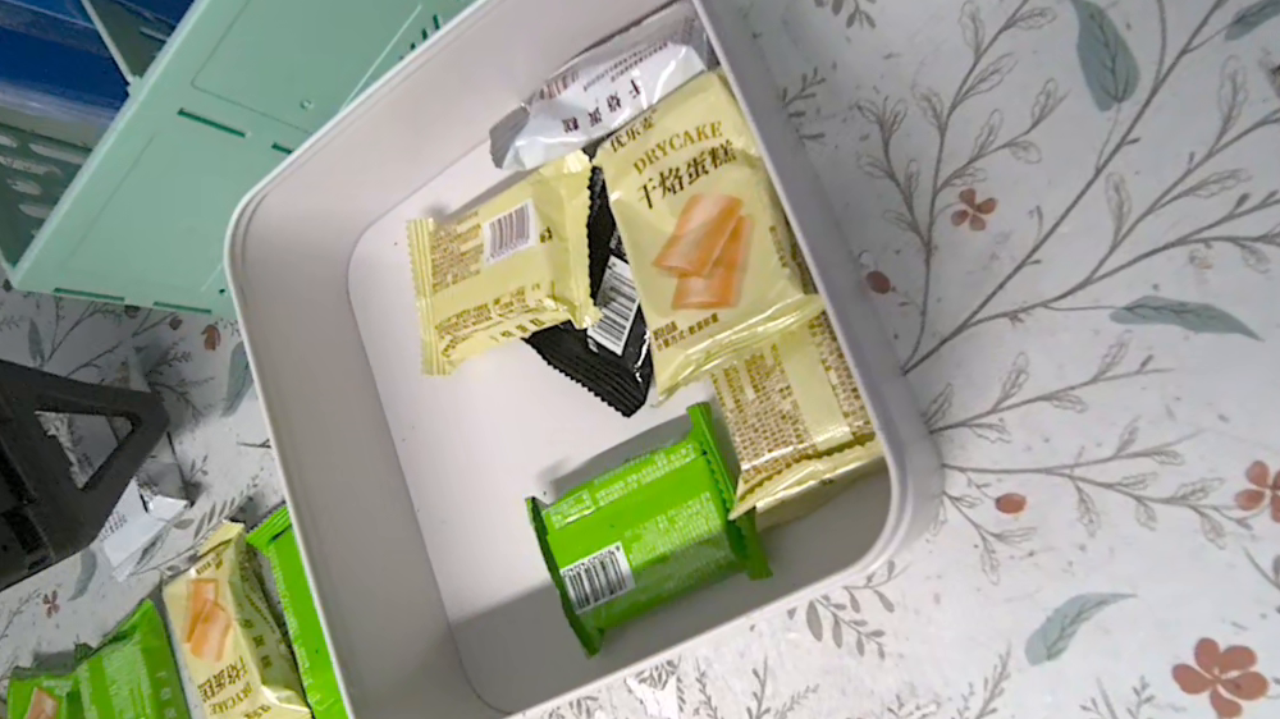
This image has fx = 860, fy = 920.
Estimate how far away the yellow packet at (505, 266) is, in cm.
27.3
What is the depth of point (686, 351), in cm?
23.2
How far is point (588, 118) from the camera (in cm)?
26.3
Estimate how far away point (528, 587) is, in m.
0.305
